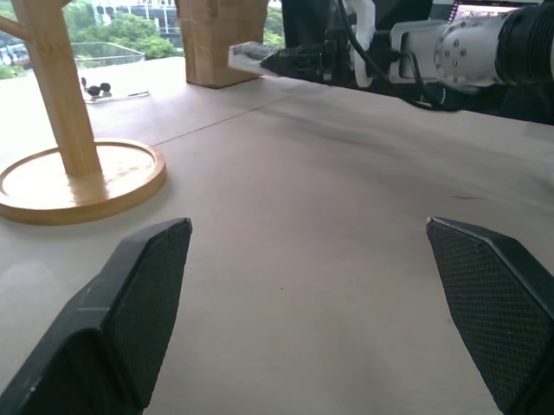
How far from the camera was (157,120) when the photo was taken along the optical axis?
424mm

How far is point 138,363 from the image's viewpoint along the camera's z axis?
0.066 m

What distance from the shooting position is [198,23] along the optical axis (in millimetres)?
522

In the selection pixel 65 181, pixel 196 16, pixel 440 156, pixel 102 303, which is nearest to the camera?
pixel 102 303

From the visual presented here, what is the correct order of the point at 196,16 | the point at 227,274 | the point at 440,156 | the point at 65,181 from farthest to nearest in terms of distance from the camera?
1. the point at 196,16
2. the point at 440,156
3. the point at 65,181
4. the point at 227,274

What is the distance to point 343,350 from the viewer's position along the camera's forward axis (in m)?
0.151

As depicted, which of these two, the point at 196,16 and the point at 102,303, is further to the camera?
the point at 196,16

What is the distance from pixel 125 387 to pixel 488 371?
7.4 centimetres

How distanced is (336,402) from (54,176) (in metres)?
0.260

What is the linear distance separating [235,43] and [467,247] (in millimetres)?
584

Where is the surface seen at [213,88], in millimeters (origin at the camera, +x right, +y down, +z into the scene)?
(-112, -210, 593)

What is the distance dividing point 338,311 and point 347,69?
281mm

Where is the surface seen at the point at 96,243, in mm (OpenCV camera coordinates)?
(-113, 21, 211)

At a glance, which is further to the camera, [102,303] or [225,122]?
[225,122]

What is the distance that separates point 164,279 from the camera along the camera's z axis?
0.079 metres

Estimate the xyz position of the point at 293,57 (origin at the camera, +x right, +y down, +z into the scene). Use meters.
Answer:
(0.018, -0.178, 0.401)

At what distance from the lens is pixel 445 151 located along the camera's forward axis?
0.375 metres

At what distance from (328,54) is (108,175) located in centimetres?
25.2

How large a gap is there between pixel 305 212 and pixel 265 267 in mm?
69

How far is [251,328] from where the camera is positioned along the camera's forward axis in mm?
160

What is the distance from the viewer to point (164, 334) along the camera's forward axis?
0.078 m

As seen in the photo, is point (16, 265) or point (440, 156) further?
point (440, 156)

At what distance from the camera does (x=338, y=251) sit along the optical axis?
0.698ft
